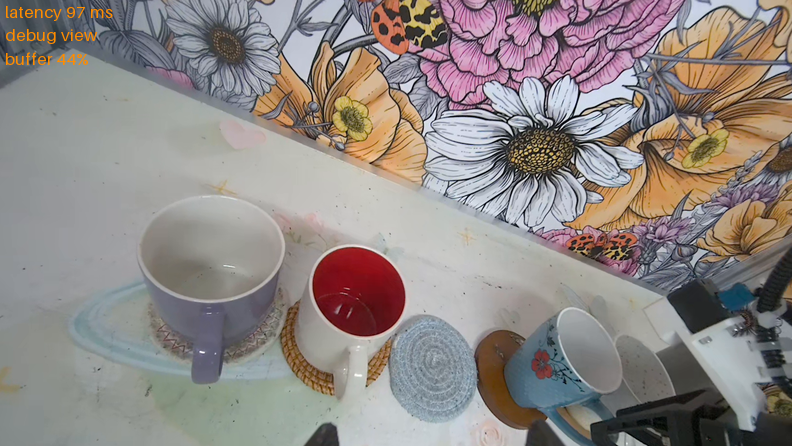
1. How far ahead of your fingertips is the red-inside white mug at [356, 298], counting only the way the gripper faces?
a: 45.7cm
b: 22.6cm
b
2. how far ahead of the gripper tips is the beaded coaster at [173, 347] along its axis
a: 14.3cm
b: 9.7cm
a
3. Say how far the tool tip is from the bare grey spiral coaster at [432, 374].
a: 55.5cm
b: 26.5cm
b
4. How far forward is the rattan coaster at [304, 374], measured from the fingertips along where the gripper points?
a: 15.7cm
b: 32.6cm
a
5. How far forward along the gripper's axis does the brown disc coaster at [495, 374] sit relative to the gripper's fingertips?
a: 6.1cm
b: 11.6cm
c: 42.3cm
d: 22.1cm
d
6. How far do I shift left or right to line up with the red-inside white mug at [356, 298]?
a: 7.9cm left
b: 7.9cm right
a
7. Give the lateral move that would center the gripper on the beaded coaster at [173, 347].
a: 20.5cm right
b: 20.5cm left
b
